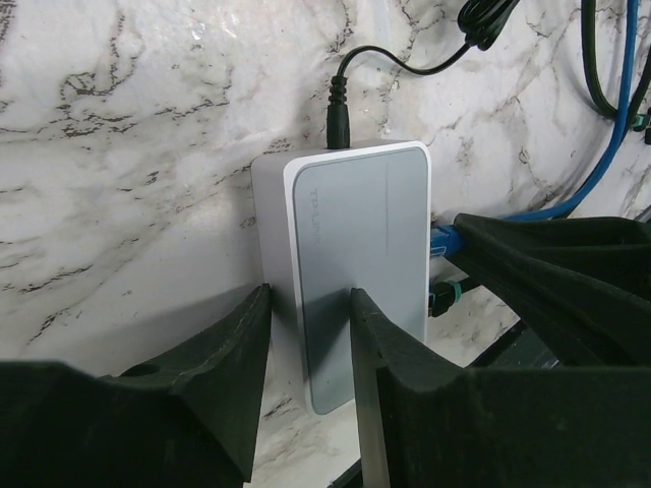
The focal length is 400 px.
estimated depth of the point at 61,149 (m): 0.104
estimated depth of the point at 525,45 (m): 0.218
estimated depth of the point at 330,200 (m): 0.133
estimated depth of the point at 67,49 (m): 0.100
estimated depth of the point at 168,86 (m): 0.116
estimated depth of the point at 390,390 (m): 0.061
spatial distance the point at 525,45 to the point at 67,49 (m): 0.221
